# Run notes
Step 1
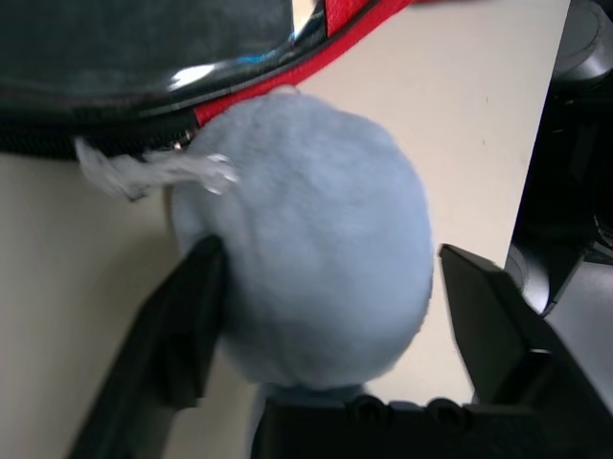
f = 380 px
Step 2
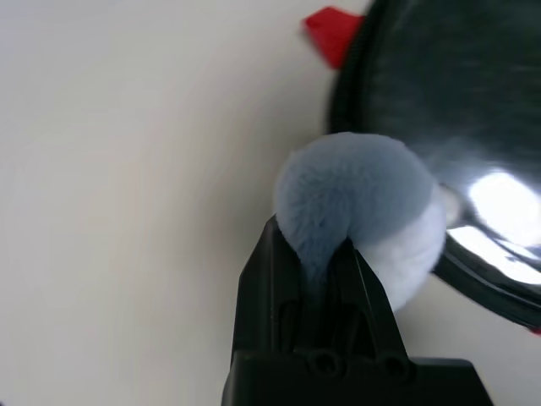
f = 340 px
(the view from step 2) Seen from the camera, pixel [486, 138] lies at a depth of 18.6 cm.
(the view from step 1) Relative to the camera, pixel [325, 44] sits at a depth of 16.0 cm.
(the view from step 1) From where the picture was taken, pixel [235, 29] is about 14.7 cm away.
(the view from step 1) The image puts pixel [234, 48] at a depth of 14.8 cm.
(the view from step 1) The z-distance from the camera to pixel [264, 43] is 15.1 cm.
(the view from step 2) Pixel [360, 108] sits 20.1 cm from the camera.
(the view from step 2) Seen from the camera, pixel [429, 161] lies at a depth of 19.1 cm.
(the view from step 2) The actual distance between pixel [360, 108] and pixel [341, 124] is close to 1.5 cm.
